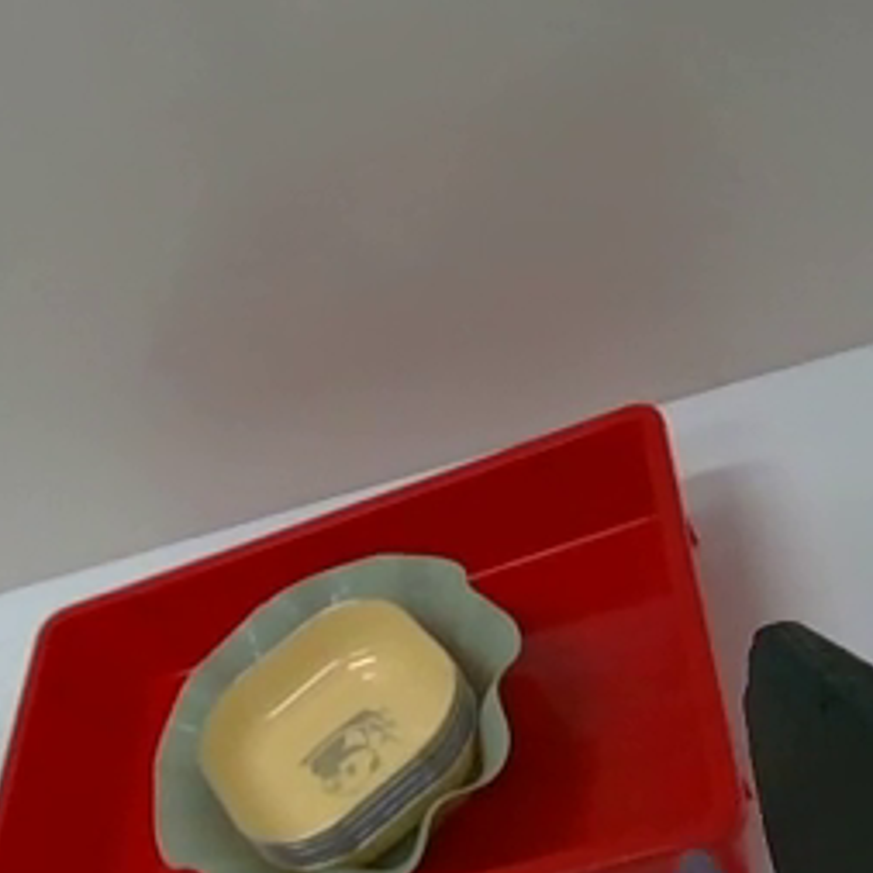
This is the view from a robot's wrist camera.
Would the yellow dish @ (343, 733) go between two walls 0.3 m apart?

yes

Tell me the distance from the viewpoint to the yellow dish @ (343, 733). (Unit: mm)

768

